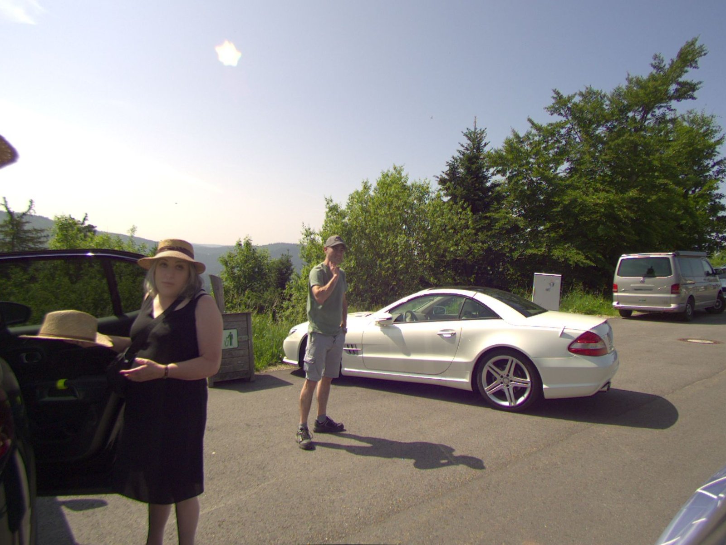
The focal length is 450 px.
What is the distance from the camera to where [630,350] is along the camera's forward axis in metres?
8.51

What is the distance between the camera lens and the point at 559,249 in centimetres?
1780

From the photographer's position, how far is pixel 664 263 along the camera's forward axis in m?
13.3

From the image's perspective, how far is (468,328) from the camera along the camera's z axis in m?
5.20

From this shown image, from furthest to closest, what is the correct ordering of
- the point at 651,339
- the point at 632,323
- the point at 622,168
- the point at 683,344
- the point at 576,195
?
the point at 622,168
the point at 576,195
the point at 632,323
the point at 651,339
the point at 683,344

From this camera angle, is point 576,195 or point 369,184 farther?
point 369,184

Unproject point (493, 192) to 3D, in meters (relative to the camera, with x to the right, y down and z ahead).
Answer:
(5.93, -3.48, 20.67)

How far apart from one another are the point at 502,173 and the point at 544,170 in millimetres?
3245

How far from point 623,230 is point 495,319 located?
15294 millimetres

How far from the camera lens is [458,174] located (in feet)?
68.8

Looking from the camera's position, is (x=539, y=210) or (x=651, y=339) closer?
(x=651, y=339)

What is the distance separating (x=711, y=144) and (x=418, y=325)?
26633mm

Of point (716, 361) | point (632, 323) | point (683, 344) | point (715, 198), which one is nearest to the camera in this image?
point (716, 361)

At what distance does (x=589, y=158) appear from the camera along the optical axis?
17.1 metres

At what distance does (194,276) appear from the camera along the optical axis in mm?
2114

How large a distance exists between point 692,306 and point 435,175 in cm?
1187

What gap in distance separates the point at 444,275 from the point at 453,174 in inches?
186

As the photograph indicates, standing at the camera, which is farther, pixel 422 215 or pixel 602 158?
pixel 422 215

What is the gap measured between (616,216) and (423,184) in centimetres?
843

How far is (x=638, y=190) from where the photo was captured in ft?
62.4

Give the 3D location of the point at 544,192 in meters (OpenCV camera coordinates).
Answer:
(7.42, -3.13, 18.63)

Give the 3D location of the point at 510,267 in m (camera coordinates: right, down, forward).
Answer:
(8.10, -0.28, 25.00)

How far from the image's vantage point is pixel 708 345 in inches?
353
